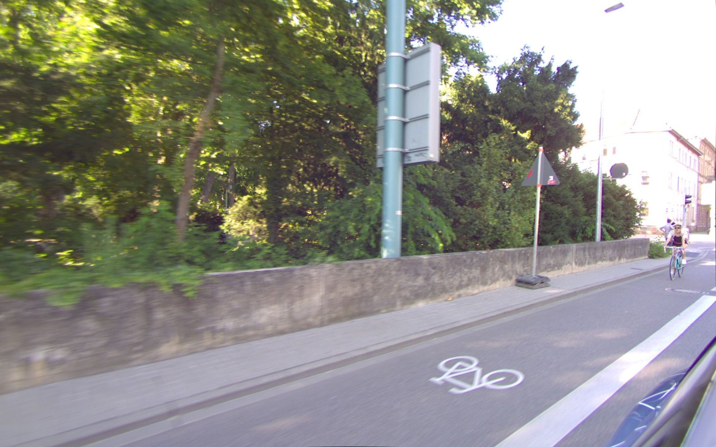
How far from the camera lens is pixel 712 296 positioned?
7652 millimetres

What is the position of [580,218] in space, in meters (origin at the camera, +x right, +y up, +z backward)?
(8.55, 0.04, -13.90)

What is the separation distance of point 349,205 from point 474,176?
363cm

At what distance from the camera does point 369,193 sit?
774cm

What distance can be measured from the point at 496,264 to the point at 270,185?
212 inches

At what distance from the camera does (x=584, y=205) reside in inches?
530

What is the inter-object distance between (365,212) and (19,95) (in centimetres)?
580

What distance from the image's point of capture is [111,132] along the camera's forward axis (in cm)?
623

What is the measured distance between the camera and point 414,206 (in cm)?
800

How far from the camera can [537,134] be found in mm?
11680

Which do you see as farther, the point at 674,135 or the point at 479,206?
the point at 674,135

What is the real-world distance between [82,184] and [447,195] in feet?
25.6

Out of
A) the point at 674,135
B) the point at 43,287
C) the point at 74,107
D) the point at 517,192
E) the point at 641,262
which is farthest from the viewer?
the point at 674,135

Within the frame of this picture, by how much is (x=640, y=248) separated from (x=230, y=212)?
50.8 feet

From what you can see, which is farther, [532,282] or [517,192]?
[517,192]

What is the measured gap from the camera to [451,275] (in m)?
6.62

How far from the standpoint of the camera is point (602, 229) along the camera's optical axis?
13.7 metres

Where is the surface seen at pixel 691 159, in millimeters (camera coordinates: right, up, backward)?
(48248, 8177, -52712)

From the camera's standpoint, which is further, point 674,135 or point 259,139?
point 674,135

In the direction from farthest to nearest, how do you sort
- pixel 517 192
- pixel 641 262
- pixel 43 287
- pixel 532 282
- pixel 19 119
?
1. pixel 641 262
2. pixel 517 192
3. pixel 532 282
4. pixel 19 119
5. pixel 43 287

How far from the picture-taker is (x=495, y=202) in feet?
31.1

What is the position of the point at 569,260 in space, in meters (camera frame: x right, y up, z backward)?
(5.90, -1.09, -10.09)

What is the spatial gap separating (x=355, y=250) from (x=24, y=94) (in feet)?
18.9
